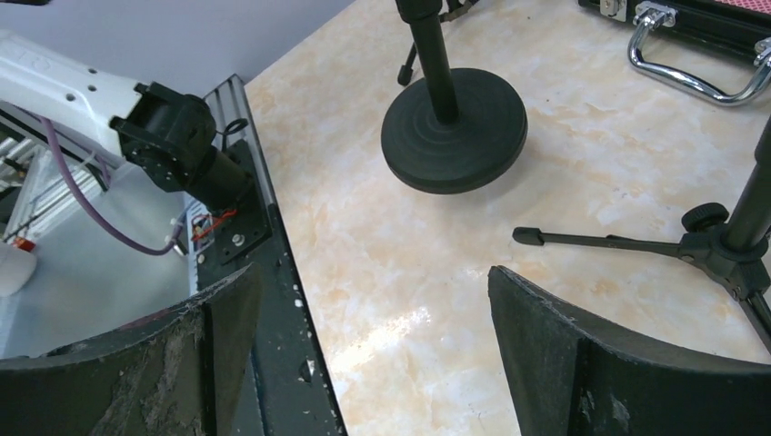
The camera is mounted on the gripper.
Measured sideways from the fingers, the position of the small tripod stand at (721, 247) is 0.18 m right.
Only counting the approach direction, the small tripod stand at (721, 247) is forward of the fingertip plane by 0.04 m.
